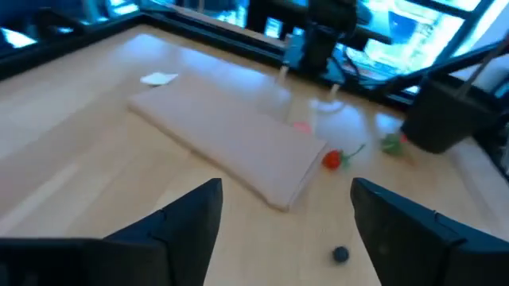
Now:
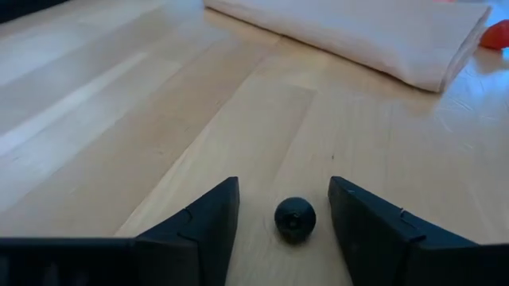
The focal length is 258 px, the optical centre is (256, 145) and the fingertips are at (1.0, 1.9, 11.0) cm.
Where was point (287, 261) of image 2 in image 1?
out of view
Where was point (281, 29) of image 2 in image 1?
[193, 146]
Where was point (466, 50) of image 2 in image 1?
[309, 175]
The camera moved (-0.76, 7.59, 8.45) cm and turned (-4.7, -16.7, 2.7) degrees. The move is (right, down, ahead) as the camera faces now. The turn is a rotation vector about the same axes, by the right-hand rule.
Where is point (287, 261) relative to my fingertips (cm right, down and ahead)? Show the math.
Match in image 1: out of view, so can't triangulate
Depth ≈ 9.1 cm
Right of the camera = (x − centre x) × depth / focal length = (287 − 256) × 9.1 / 258 = 1.1 cm
Down from the camera = (y − centre y) × depth / focal length = (261 − 145) × 9.1 / 258 = 4.1 cm
From the fingertips = (right, down, depth) − fingertips = (1.1, 4.1, 9.1) − (1.0, 1.9, 11.0) = (0.1, 2.2, -1.9) cm
Between the fingers? maybe
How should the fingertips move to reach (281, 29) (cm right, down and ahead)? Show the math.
Match in image 1: (193, 146)
Lens distortion: small
Corrected for the turn = (193, 146) rotated by (4.7, 16.7, -2.7) degrees = (269, 126)
Parallax in y = 126 − 29 = 97 px
Pixels from centre = 126 − 145 = -19 px
Depth = (focal length × move down − pixels from centre × move ahead) / parallax = (258 × 7.59 − (-19) × 8.45) / 97 = (1958.22 − (-160.55)) / 97 = 2118.77 / 97 = 21.8 cm
Right of the camera = (x − centre x) × depth / focal length = (281 − 256) × 21.8 / 258 = 2.1 cm
Down from the camera = (y − centre y) × depth / focal length = (29 − 145) × 21.8 / 258 = -9.8 cm
From the fingertips = (right, down, depth) − fingertips = (2.1, -9.8, 21.8) − (1.0, 1.9, 11.0) = (1.1, -11.7, 10.8) cm
Between the fingers? no
